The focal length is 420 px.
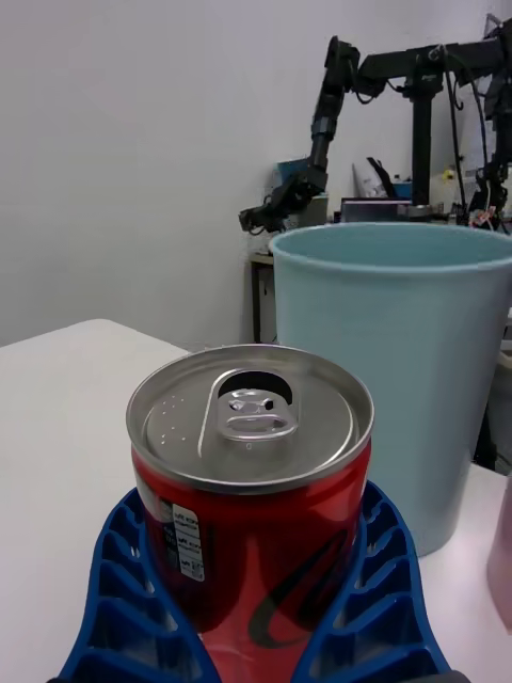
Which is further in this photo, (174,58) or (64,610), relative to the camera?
(174,58)

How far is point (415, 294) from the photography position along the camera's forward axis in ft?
0.714

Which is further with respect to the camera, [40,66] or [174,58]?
[174,58]

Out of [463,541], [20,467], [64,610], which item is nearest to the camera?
[64,610]

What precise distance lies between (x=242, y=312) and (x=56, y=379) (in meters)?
1.363

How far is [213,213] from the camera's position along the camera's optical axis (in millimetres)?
1654

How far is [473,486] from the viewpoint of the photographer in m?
0.375

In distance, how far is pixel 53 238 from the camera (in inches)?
48.57

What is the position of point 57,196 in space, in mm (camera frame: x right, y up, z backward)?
(-567, 432, -1212)

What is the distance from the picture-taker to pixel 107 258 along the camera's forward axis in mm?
1373

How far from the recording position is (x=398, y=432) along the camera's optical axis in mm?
258

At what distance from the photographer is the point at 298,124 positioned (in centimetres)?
188.2

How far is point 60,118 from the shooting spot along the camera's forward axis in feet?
3.835

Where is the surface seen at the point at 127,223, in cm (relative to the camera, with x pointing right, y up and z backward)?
(-41.5, 40.6, -139.8)

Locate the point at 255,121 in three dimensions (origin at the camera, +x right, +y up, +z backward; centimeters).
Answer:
(1.5, 91.3, -169.8)

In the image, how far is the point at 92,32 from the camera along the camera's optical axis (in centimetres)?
117.8

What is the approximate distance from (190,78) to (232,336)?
101.2cm

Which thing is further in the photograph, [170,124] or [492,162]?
[170,124]

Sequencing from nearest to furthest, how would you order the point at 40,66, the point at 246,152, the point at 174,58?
the point at 40,66, the point at 174,58, the point at 246,152

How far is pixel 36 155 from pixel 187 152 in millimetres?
531

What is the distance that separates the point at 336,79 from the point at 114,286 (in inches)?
38.12

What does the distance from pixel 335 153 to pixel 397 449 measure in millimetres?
2190

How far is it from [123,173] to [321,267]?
4.278 feet
